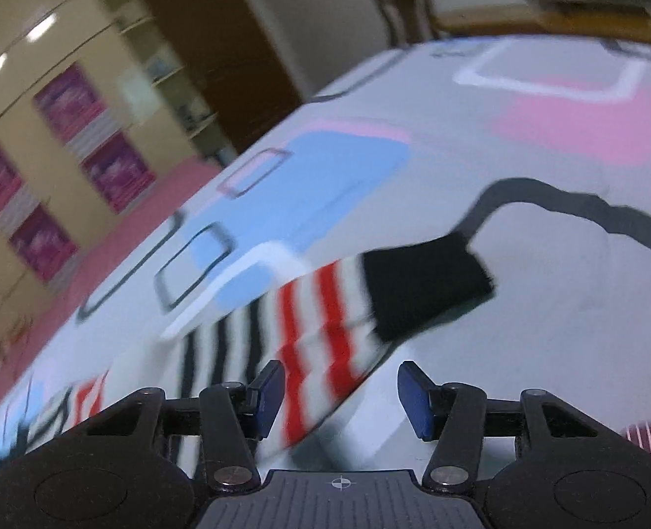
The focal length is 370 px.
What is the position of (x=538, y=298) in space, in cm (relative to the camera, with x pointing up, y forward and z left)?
(-1.6, 16.3, -10.7)

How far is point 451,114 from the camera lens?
1.079 feet

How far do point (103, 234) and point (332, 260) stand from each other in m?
1.939

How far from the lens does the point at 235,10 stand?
2516 mm

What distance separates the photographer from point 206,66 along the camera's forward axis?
8.496 feet

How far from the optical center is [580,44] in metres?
0.343

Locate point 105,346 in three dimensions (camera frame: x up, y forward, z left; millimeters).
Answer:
(-83, 333, 233)

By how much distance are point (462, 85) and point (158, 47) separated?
111.75 inches

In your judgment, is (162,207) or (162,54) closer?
(162,207)

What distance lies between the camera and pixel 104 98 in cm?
194.3

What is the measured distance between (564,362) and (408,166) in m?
0.209

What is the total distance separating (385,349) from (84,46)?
2664 millimetres

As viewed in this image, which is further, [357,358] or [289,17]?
[289,17]

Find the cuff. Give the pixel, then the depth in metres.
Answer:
(426, 285), 0.201 metres

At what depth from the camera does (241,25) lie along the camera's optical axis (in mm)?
2599

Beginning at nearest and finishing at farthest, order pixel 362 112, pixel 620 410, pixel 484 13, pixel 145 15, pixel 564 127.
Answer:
pixel 620 410 → pixel 564 127 → pixel 362 112 → pixel 484 13 → pixel 145 15

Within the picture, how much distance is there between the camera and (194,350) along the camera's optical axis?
0.840 feet

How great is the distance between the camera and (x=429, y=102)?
1.208ft
